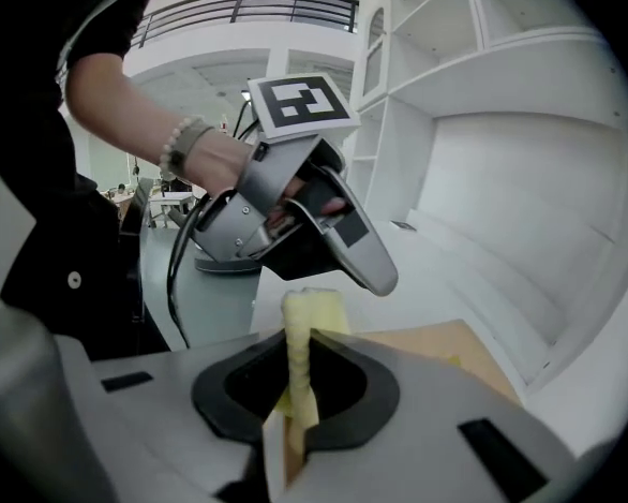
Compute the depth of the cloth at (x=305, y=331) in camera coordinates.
7.6 cm
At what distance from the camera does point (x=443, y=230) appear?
51.4 cm
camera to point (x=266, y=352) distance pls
5.8 cm
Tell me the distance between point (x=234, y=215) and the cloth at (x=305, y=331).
9.6 cm
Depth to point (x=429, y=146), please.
54.8 cm
